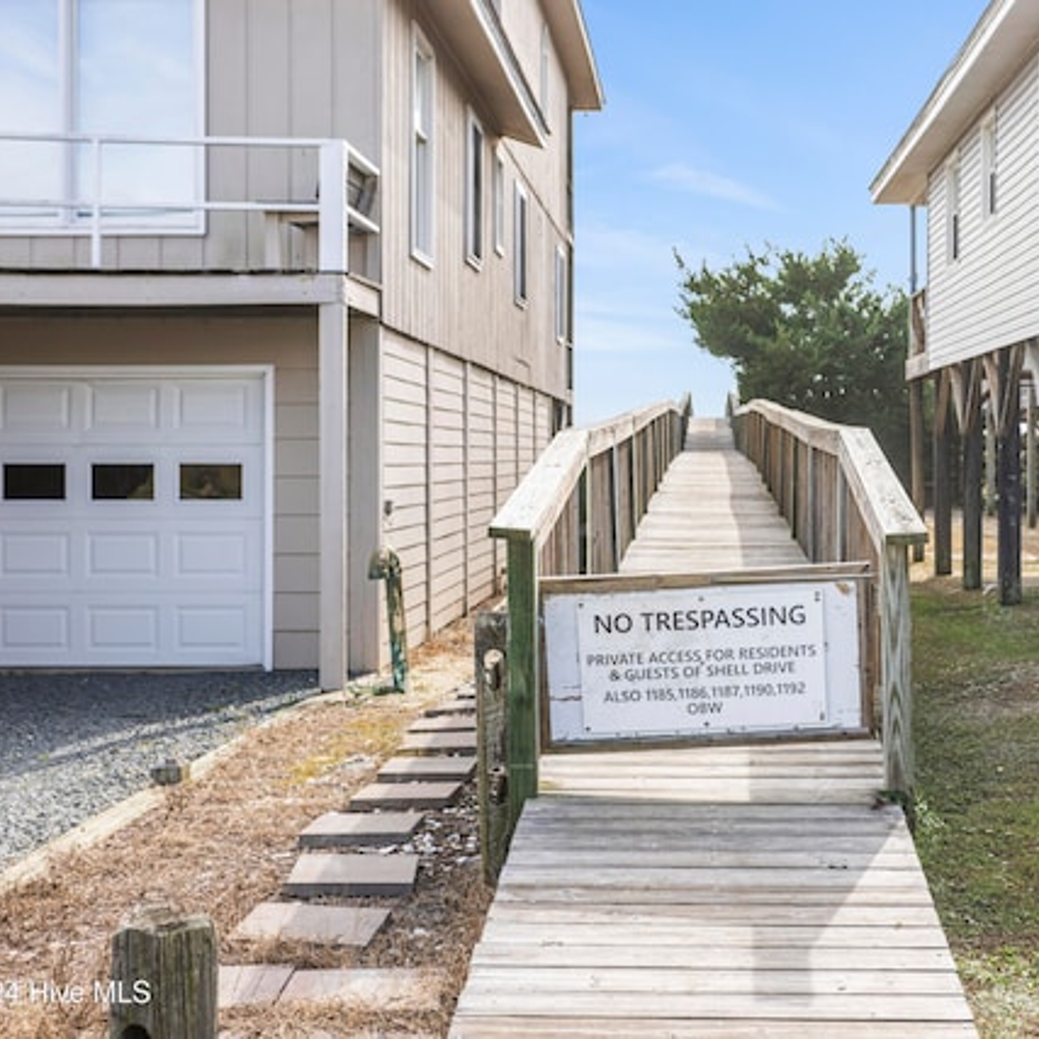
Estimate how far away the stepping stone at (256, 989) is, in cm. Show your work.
Edge pixels: (218, 974), (293, 972)
True span ≈ 23.9 cm
Apparent span = √((293 - 218)² + (974 - 972)²) = 75 px
Focal length ≈ 1380 px
Distance from the camera = focal length · true span / apparent span = 1380 · 23.9 / 75 = 439.8 cm
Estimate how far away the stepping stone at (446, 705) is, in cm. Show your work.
Edge pixels: (423, 711), (476, 708)
True span ≈ 33.6 cm
Apparent span = √((476 - 423)² + (711 - 708)²) = 53 px
Distance from the camera = focal length · true span / apparent span = 1380 · 33.6 / 53 = 874.9 cm
